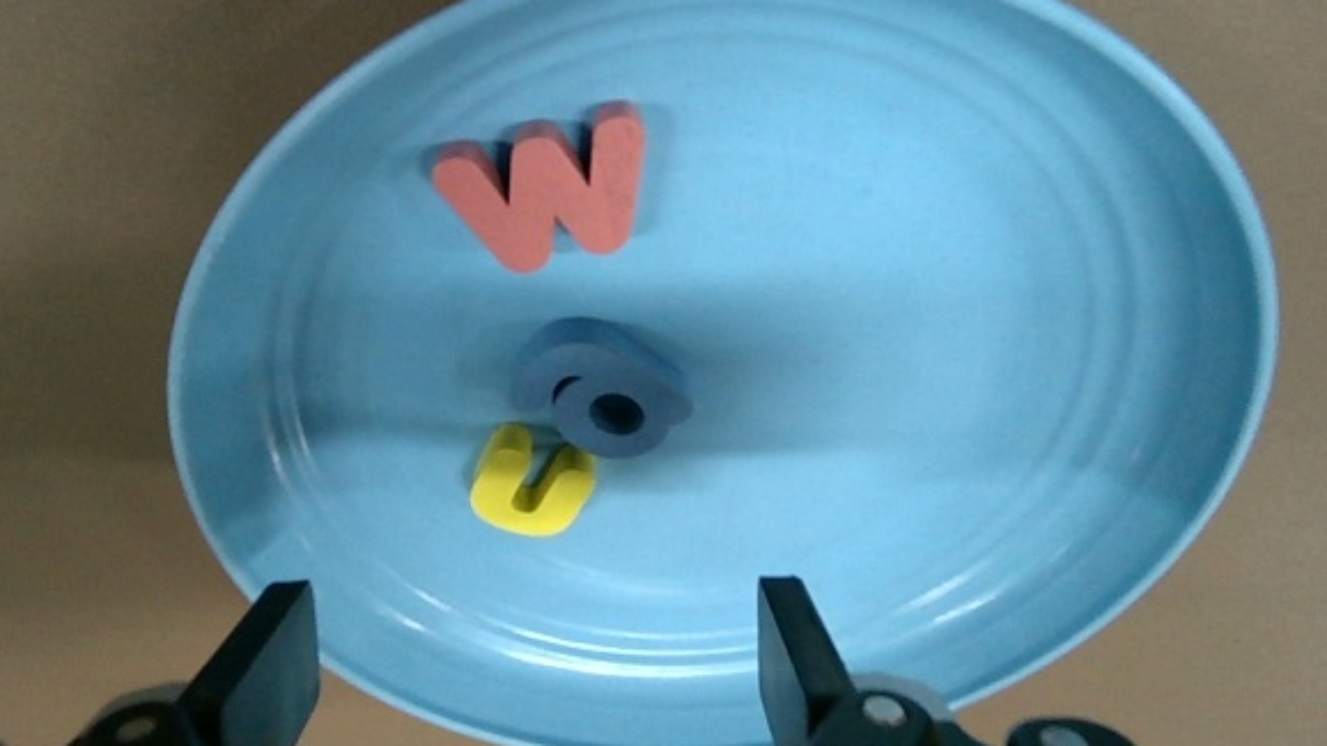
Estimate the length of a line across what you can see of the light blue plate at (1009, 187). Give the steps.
Physical size ~ 18.5 cm
Edge pixels: (185, 486), (1255, 206)
Size in pixels = sqrt((1255 - 185)**2 + (486 - 206)**2) = 1106 px
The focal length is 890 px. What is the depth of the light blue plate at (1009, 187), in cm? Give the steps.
Distance from the camera = focal length * physical size / size in pixels = 890 * 18.5 / 1106 = 14.9 cm
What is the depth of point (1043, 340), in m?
0.175
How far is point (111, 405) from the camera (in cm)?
18.6
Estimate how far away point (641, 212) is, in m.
0.160
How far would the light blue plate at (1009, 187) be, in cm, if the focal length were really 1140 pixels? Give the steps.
Distance from the camera = focal length * physical size / size in pixels = 1140 * 18.5 / 1106 = 19.1 cm
